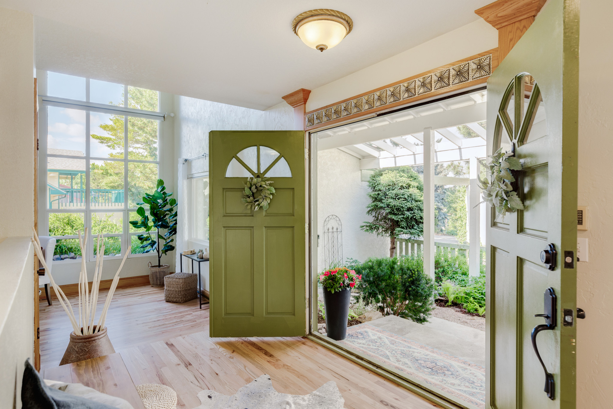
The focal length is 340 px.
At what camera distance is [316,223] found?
3.43 meters

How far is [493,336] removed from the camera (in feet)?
5.88

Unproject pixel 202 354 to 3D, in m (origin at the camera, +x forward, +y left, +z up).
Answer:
(2.88, 0.88, -1.26)

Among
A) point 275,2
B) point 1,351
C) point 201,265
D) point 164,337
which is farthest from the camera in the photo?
point 201,265

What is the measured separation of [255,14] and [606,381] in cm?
253

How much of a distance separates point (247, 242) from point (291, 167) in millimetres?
821

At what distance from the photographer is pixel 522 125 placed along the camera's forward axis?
1438 millimetres

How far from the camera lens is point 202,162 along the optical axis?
5.37 m

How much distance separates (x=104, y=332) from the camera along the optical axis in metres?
2.59

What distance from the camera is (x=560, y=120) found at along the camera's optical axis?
3.51ft

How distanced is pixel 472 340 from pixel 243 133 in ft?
10.8

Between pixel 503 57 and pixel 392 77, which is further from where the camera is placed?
pixel 392 77

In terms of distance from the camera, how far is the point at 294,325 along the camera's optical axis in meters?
3.24

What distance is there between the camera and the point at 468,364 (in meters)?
3.12

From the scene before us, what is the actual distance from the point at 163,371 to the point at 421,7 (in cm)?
300

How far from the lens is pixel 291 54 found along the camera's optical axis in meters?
2.55

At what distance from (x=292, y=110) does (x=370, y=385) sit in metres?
2.57

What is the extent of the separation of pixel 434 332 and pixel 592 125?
120 inches

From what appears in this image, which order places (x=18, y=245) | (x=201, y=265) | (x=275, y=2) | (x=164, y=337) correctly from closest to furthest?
(x=18, y=245), (x=275, y=2), (x=164, y=337), (x=201, y=265)

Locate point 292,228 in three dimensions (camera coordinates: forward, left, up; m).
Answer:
(3.25, 0.13, -0.23)

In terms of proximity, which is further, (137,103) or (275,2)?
(137,103)

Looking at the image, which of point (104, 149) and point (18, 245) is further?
point (104, 149)

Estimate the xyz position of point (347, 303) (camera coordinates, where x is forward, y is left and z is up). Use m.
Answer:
(3.75, -0.45, -1.08)
